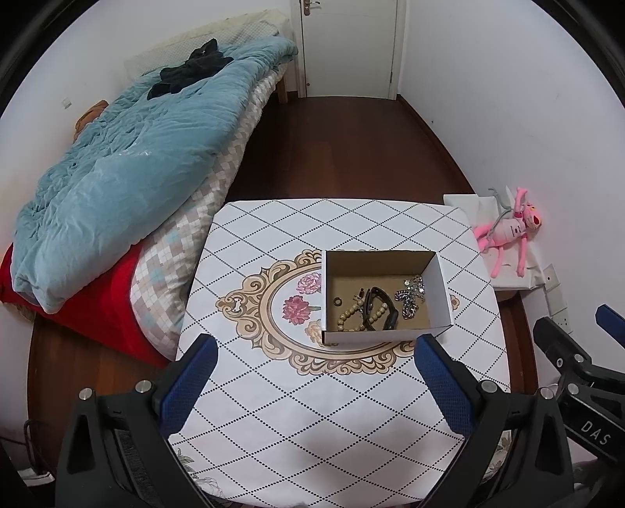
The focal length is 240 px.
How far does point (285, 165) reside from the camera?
4.139 feet

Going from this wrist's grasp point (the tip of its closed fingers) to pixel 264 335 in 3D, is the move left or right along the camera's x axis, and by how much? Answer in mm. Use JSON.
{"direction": "left", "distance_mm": 76}

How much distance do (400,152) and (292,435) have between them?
153.2cm

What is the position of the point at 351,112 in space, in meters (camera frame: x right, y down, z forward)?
(0.300, -1.233, 1.637)

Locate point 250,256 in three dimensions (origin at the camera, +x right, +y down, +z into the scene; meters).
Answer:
(-0.115, -0.016, 0.423)

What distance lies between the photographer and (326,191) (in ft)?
3.760

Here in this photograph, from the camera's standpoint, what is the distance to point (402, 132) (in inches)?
58.23

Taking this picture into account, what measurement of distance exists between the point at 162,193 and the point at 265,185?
2.758ft

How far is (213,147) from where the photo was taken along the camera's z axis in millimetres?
494

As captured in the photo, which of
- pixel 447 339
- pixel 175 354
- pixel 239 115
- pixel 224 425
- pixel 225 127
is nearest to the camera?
pixel 224 425

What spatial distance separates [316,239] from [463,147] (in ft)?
3.901

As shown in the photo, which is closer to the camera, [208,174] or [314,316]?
[314,316]

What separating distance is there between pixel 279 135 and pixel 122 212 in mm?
1371

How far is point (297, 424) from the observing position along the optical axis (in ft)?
0.917

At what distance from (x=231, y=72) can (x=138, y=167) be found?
745 millimetres

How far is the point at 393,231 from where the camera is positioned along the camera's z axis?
1.454ft

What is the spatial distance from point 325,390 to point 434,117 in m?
1.750

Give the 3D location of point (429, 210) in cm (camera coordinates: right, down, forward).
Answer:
(25.0, -12.1, 47.1)

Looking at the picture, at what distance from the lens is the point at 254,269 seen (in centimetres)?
40.9

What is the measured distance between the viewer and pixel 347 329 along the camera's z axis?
0.347 meters

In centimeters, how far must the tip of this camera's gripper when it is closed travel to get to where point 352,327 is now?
23.4

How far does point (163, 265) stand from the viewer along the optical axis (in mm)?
395

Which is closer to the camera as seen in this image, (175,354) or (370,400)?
(370,400)

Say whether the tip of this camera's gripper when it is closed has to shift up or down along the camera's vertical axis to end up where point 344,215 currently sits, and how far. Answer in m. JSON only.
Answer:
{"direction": "up", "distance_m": 0.133}

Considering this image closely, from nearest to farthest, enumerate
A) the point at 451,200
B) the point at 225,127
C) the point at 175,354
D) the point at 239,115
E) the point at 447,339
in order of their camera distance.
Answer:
the point at 447,339
the point at 175,354
the point at 225,127
the point at 239,115
the point at 451,200

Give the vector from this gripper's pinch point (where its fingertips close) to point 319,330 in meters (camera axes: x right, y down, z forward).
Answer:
(0.007, 0.063, 0.221)

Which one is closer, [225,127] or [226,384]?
[226,384]
